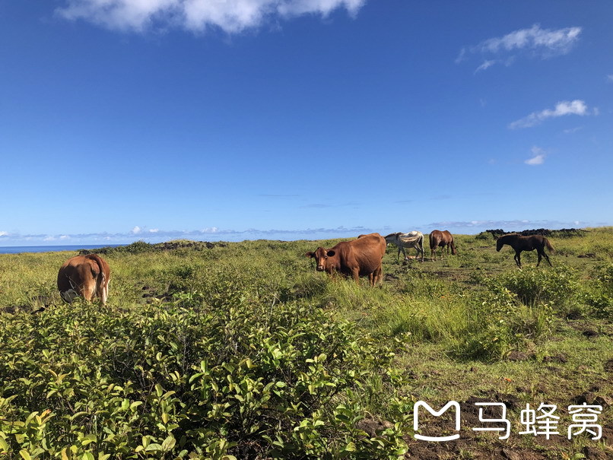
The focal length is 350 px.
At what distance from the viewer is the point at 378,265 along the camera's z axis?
11938 mm

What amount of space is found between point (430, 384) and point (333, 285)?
16.8ft

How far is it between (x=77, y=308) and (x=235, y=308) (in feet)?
7.30

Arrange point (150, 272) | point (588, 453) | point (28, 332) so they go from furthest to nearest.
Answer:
1. point (150, 272)
2. point (28, 332)
3. point (588, 453)

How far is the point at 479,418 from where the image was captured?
142 inches

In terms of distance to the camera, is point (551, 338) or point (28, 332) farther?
point (551, 338)

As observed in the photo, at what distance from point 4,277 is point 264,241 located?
840 inches

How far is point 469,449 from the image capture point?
313 centimetres

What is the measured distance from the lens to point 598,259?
15.4 meters

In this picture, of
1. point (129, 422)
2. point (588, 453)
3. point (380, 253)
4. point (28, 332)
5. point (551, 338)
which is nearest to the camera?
point (129, 422)

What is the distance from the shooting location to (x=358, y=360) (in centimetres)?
298

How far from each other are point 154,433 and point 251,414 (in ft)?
2.09

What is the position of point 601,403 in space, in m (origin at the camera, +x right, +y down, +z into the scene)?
(3.12, 1.84, 3.73)

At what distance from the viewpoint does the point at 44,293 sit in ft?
31.3

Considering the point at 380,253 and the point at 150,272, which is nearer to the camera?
the point at 380,253

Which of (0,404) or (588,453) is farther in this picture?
(588,453)

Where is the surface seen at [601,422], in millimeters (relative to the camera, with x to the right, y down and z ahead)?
(2907, 1893, 3461)

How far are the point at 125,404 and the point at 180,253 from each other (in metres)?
21.1

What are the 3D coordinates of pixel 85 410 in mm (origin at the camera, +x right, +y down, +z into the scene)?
(-1430, 1167, 2277)

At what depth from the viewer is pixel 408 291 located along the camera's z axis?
9430 millimetres

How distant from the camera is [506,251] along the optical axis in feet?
68.1

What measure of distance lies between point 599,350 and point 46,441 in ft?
22.1

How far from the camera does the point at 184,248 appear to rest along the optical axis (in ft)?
85.0
